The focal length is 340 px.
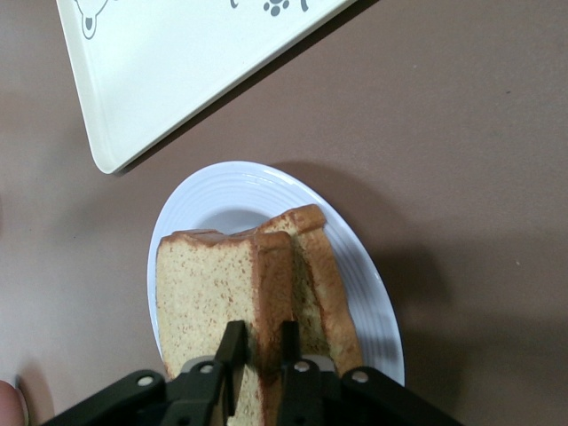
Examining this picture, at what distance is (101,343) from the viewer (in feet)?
1.485

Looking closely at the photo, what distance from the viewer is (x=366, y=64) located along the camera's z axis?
0.190m

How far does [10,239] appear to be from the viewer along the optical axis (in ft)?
2.193

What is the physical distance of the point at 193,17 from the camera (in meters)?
0.268

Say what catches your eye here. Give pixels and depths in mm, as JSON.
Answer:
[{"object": "plate", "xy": [222, 183], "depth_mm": 223}]

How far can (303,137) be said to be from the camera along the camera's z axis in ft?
0.726

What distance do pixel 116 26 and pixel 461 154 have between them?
344 millimetres

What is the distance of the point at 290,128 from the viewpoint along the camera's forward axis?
0.226 m

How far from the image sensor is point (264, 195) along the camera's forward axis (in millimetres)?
204

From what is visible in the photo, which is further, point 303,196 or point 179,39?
point 179,39

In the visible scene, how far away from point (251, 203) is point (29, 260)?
59.4 centimetres

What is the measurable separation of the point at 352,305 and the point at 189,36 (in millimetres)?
240

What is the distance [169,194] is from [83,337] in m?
0.318

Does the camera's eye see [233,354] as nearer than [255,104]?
Yes

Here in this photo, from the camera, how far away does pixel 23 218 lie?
23.66 inches

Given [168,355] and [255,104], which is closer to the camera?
[168,355]

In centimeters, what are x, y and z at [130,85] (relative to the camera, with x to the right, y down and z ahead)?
(-15.2, -12.6, 33.3)

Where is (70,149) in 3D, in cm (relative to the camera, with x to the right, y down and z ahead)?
(-28.0, -8.4, 44.2)
